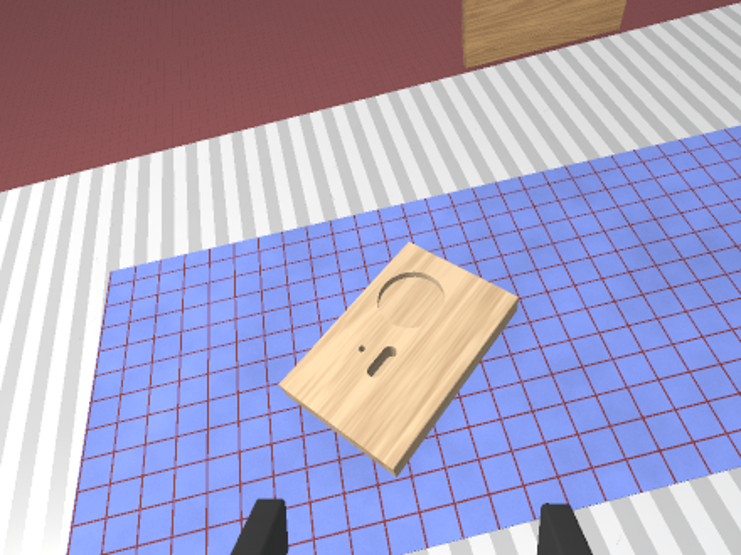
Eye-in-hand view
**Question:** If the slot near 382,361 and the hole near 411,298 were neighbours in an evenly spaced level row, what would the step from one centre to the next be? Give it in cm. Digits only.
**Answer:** 4

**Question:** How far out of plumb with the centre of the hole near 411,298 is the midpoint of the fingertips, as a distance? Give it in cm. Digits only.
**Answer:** 14

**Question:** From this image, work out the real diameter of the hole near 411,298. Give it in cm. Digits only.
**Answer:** 4

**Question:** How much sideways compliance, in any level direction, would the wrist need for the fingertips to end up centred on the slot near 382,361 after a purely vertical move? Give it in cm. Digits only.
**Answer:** 10

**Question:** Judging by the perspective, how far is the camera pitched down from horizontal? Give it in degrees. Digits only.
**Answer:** 52

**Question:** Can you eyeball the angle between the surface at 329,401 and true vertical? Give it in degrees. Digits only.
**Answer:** 90

